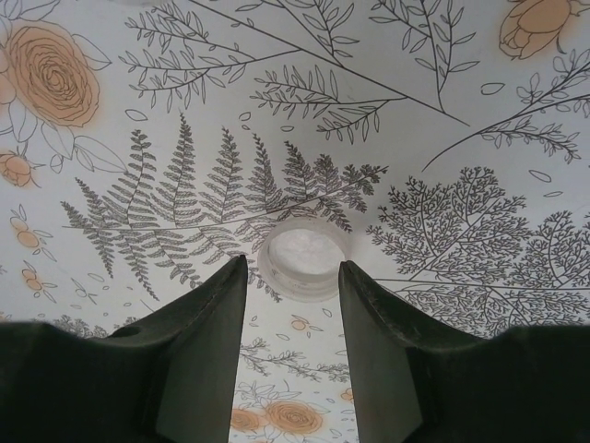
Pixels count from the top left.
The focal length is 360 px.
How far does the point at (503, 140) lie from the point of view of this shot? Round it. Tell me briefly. Along the camera's viewing axis, the point at (503, 140) is 0.13 m out.
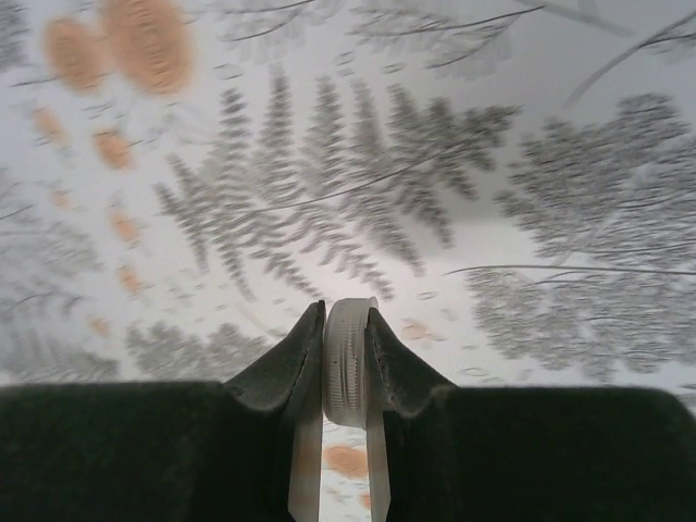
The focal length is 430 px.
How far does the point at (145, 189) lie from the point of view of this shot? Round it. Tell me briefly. Along the camera's viewing axis, the point at (145, 189) is 0.20 m out.
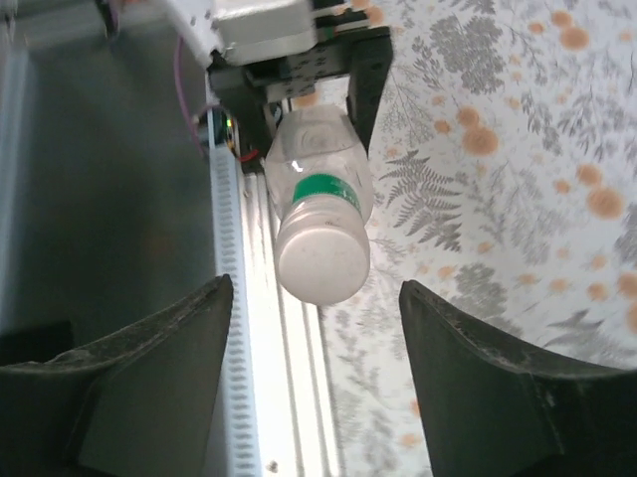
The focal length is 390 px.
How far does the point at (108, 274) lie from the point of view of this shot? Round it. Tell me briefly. Along the camera's viewing axis, the point at (108, 274) is 0.56 m out.
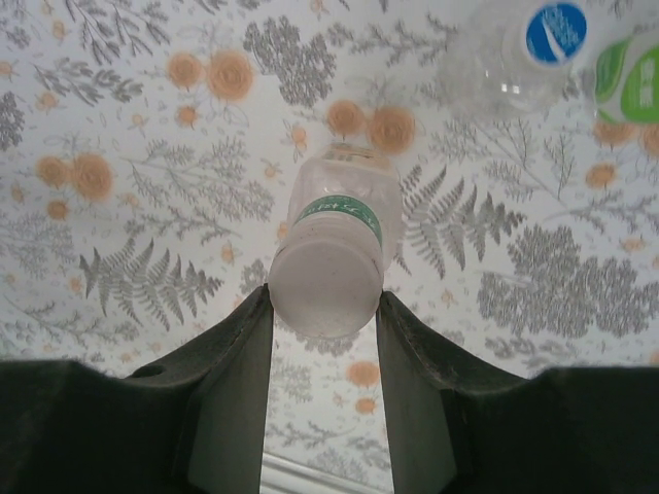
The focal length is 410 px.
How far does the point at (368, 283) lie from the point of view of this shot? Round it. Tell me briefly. Along the camera's viewing axis, the point at (368, 283) is 0.14 m out.
